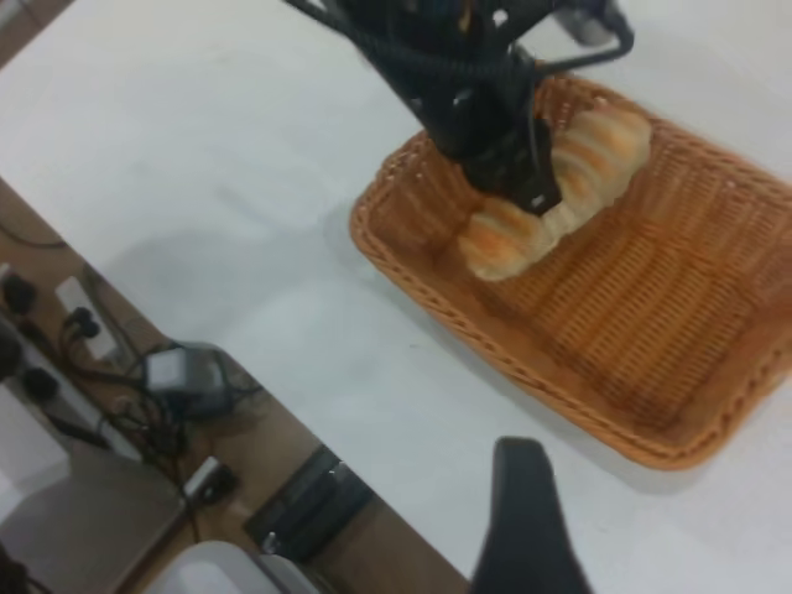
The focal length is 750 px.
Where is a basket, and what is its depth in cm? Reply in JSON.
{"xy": [647, 331], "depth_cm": 55.2}
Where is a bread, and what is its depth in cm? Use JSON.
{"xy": [598, 155], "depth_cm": 50.7}
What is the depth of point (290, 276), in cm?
67.0
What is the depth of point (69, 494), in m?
1.245
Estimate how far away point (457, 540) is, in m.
0.549
